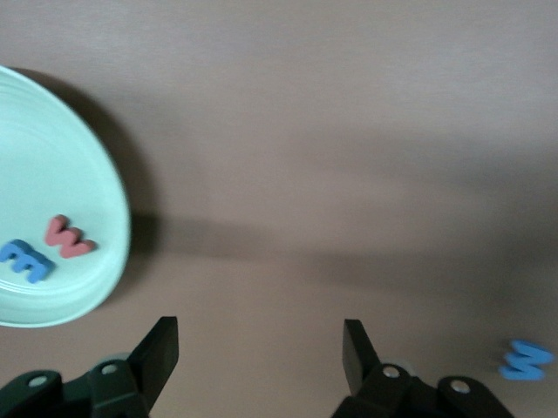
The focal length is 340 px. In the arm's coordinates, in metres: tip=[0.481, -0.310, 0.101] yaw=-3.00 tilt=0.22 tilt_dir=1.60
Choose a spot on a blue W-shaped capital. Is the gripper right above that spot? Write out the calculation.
Blue W-shaped capital: at (527, 359)
Spot straight below the gripper: (271, 248)
Gap right in the image ≈ 0.220 m
Gap up in the image ≈ -0.107 m
Image right, in the arm's axes = (cos(yaw), sin(yaw)) = (cos(-3.00), sin(-3.00)) = (-0.990, -0.141)
Image up, in the arm's axes = (-sin(yaw), cos(yaw)) = (0.141, -0.990)
Move = gap right × image right + gap up × image up = 0.220 × (-0.990, -0.141) + (-0.107) × (0.141, -0.990) = (-0.233, 0.075) m
New position = tip + move = (0.481, -0.310) + (-0.233, 0.075) = (0.248, -0.235) m
Length of the move = √((-0.233)² + 0.075²) = 0.245 m
Lined up (within 0.02 m)? 0.245 ≥ 0.02, so no
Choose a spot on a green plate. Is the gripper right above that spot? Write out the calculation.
Green plate: at (53, 173)
Spot straight below the gripper: (271, 248)
Gap right in the image ≈ -0.163 m
Gap up in the image ≈ 0.065 m
Image right, in the arm's axes = (cos(yaw), sin(yaw)) = (cos(-3.00), sin(-3.00)) = (-0.990, -0.141)
Image up, in the arm's axes = (-sin(yaw), cos(yaw)) = (0.141, -0.990)
Move = gap right × image right + gap up × image up = -0.163 × (-0.990, -0.141) + 0.065 × (0.141, -0.990) = (0.171, -0.041) m
New position = tip + move = (0.481, -0.310) + (0.171, -0.041) = (0.652, -0.351) m
Length of the move = √(0.171² + (-0.041)²) = 0.176 m
Lined up (within 0.02 m)? 0.176 ≥ 0.02, so no
